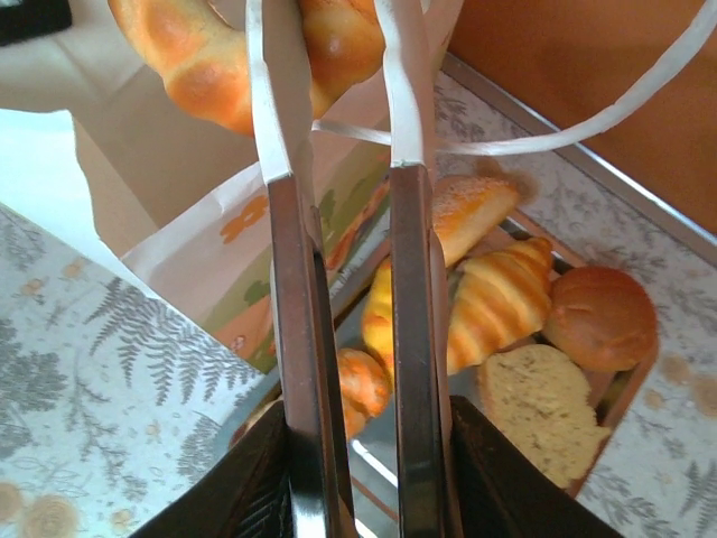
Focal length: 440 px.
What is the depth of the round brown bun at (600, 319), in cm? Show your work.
Actual span ≈ 8.7 cm
Edges: (548, 319), (655, 319)
Apparent span = 655 - 548 = 107 px
Depth = focal length * actual span / apparent span = 440 * 8.7 / 107 = 35.8 cm
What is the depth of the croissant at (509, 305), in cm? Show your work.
Actual span ≈ 7.9 cm
Edges: (454, 304), (549, 307)
Apparent span = sqrt((549 - 454)^2 + (307 - 304)^2) = 95 px
Depth = focal length * actual span / apparent span = 440 * 7.9 / 95 = 36.6 cm
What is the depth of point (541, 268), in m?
0.38
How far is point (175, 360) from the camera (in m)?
0.36
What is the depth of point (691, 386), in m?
0.40
